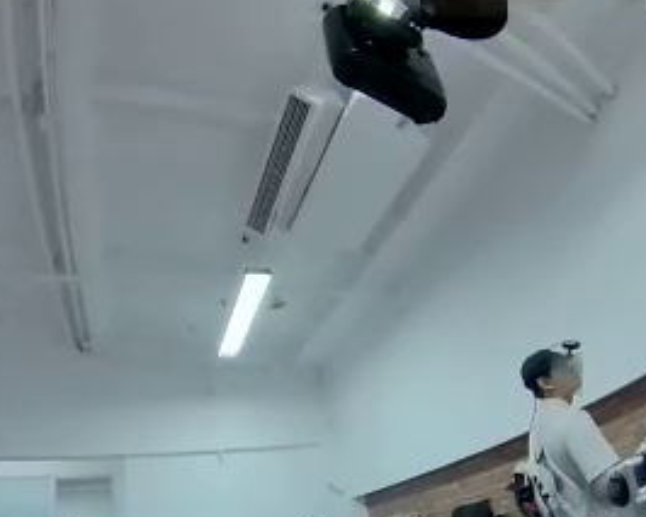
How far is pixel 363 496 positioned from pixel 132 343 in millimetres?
2977

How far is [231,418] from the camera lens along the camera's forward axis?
3.462 meters

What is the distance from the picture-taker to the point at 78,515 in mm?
3312

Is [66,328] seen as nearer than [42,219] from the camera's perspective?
No

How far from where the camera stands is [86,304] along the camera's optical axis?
2.824 metres

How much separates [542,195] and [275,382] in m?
3.131

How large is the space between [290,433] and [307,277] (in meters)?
1.752

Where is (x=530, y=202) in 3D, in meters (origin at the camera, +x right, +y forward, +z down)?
(1.345, 2.388, -0.414)

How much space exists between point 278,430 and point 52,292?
2.702 metres

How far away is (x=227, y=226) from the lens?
285.7 cm

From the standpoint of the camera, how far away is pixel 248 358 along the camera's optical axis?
397.8 centimetres

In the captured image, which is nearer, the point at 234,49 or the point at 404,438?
the point at 234,49

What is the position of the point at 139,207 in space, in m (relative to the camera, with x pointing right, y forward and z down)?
(-1.292, 2.507, -0.424)

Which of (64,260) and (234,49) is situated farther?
(64,260)

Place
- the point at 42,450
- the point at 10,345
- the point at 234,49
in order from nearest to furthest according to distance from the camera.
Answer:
the point at 234,49
the point at 42,450
the point at 10,345

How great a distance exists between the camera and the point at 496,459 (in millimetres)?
2257

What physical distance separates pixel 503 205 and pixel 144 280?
2.876 metres

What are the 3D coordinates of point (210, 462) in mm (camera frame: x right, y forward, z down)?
(-1088, 3075, 1977)

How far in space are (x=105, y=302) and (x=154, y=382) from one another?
100.9 centimetres

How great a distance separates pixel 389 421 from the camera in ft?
10.200

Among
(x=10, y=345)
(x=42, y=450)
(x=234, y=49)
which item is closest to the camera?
(x=234, y=49)

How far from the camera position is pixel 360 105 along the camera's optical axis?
1.738 m

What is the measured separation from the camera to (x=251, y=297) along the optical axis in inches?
102.77
